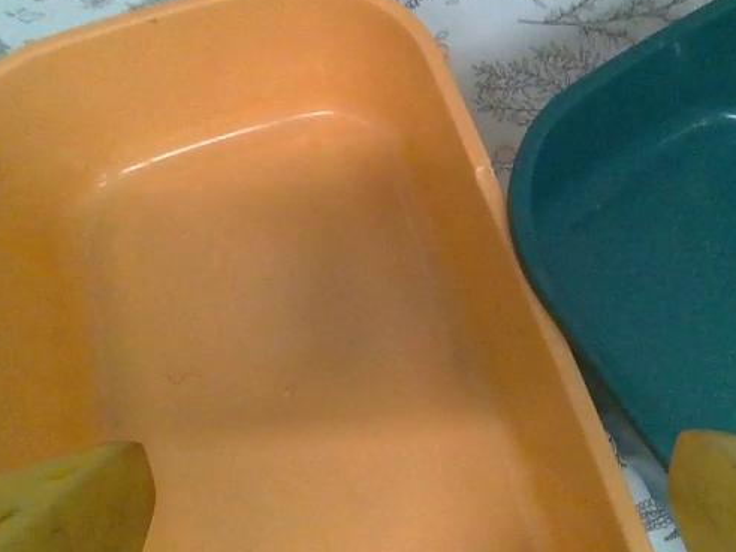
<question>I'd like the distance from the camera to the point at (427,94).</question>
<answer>19.8 centimetres</answer>
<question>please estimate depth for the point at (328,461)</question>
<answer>20.6 centimetres</answer>
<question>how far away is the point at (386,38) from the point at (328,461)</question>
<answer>15.2 centimetres</answer>
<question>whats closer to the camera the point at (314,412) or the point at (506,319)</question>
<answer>The point at (506,319)</answer>
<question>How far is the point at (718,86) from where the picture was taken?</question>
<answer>22.0 centimetres</answer>
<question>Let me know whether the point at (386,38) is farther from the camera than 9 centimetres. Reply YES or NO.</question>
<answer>YES</answer>
